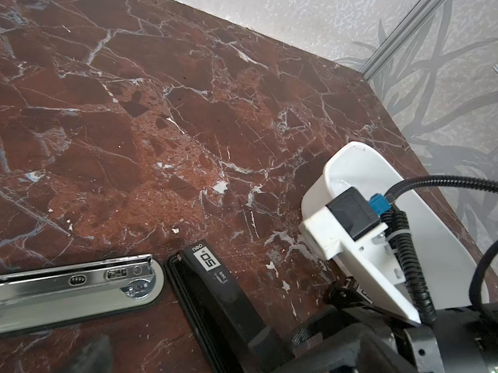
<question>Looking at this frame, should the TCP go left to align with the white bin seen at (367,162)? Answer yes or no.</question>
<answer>no</answer>
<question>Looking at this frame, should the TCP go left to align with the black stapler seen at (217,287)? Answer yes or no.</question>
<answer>yes</answer>
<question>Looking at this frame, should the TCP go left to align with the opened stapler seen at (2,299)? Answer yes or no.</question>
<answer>yes</answer>
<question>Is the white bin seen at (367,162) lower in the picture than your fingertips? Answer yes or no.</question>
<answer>no</answer>
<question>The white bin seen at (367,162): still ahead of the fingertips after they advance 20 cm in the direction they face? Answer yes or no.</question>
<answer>yes</answer>
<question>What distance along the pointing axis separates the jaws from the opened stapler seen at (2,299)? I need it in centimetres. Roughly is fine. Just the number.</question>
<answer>5</answer>
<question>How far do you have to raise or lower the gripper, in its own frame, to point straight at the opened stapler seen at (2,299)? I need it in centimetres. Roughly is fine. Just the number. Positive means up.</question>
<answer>-3</answer>
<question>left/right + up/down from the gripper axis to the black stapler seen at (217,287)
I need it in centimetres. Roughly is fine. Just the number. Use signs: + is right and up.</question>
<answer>-1, -6</answer>
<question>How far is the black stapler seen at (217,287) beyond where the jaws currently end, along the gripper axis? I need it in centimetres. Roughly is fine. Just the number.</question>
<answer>9</answer>
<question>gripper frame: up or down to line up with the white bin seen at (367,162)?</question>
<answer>down</answer>
